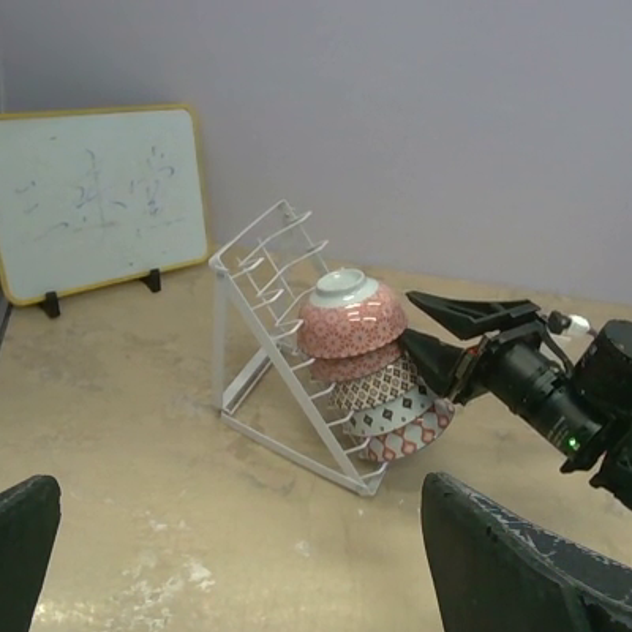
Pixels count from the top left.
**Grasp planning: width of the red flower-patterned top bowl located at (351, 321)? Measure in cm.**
That'd be about 10.0 cm.

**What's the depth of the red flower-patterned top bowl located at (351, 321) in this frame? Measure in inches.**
It's 23.5 in away.

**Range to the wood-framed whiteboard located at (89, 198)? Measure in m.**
0.762 m.

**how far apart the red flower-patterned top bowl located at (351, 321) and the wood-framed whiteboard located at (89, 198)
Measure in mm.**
About 387 mm apart.

